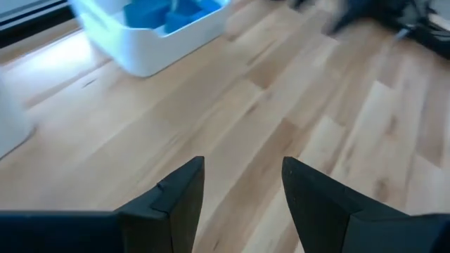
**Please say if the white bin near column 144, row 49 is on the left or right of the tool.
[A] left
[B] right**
[A] left

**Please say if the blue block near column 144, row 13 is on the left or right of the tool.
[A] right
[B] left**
[B] left

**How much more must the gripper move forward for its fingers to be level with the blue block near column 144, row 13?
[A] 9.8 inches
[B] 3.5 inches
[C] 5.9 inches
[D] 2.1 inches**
[A] 9.8 inches

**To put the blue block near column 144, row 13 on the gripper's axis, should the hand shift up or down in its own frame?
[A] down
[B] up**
[B] up

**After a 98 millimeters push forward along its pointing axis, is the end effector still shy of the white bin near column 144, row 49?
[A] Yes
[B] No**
[A] Yes

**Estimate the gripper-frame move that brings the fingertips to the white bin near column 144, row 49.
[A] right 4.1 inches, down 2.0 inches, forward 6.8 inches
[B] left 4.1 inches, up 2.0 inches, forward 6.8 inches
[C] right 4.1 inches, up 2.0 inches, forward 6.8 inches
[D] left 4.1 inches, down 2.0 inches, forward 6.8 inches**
[B] left 4.1 inches, up 2.0 inches, forward 6.8 inches

